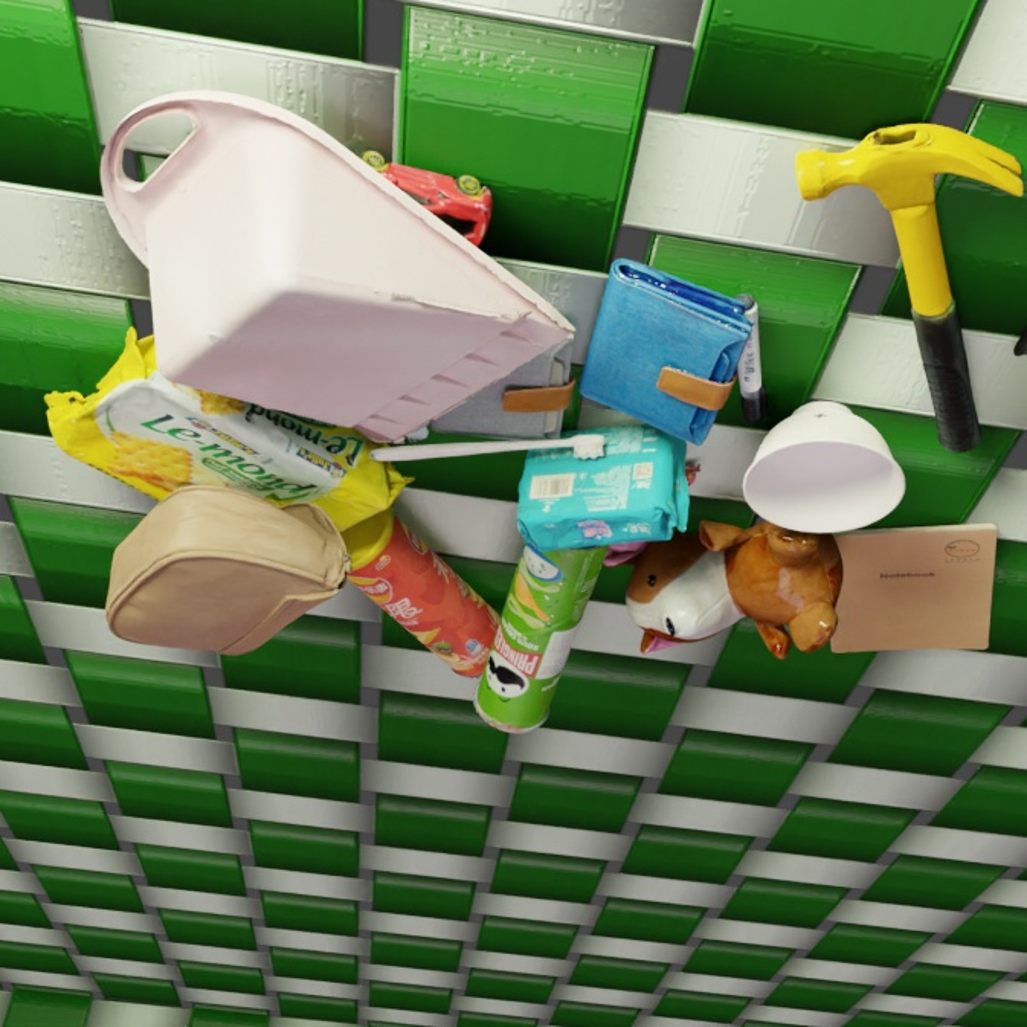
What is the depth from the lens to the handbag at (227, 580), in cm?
108.5
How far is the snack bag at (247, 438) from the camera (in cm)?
108.0
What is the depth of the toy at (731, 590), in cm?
117.1
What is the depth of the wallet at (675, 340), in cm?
97.8
